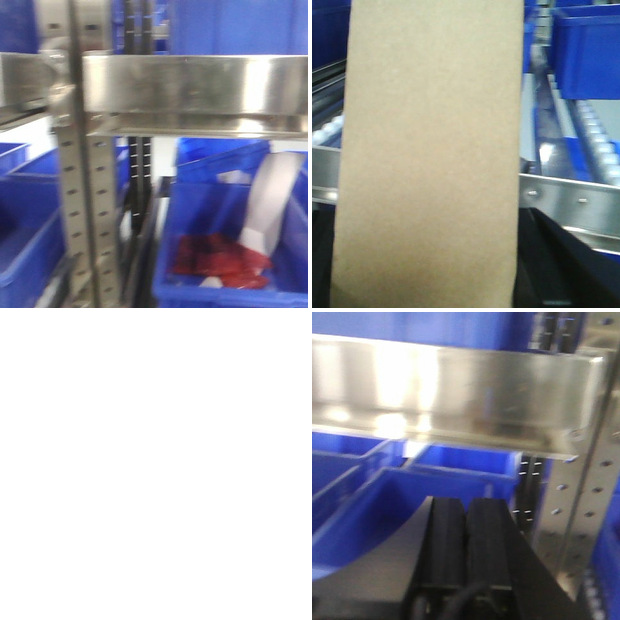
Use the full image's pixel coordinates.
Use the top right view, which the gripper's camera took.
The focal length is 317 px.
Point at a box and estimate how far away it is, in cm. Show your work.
Location: (427, 148)
Edges: (341, 151), (518, 156)
Size in pixels = √((518 - 341)² + (156 - 151)²) = 177 px
Physical size ≈ 4.8 cm
Depth = focal length × physical size / size in pixels = 317 × 4.8 / 177 = 8.6 cm
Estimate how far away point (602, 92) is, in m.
0.685
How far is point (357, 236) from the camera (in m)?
0.087
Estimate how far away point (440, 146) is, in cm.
8.5
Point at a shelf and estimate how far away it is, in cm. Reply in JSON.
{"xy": [574, 198], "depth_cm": 39.1}
